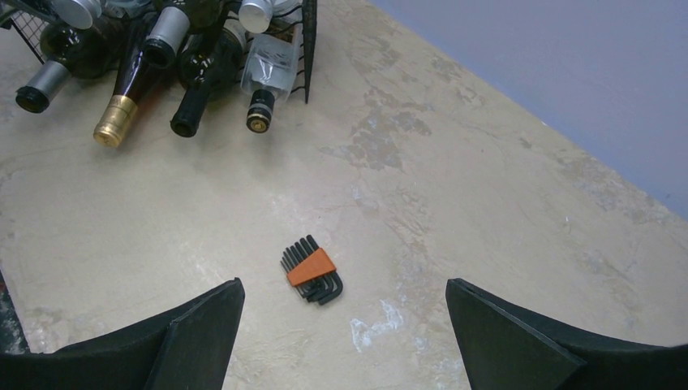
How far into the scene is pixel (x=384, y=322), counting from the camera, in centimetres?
36.5 cm.
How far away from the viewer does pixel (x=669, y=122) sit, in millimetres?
458 mm.
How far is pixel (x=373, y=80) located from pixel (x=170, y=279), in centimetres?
42.7 cm.
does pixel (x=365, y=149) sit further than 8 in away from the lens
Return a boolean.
True
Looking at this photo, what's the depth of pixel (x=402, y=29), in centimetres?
68.8 cm.
